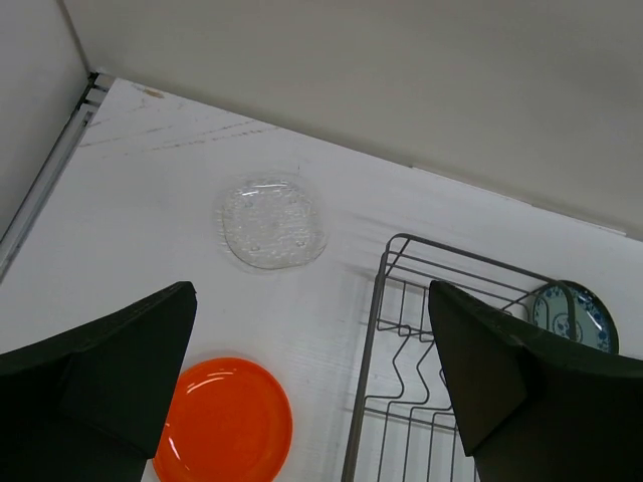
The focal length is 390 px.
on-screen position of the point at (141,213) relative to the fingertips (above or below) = Above.
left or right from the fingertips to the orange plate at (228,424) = Left.
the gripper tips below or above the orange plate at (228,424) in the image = Above.
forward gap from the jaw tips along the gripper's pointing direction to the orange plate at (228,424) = 4 cm.
